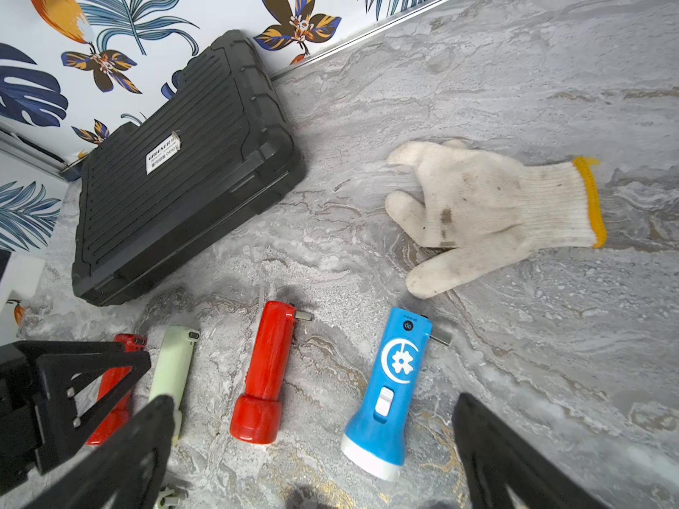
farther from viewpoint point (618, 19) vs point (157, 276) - point (157, 276)
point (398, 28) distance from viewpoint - 42cm
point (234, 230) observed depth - 40cm
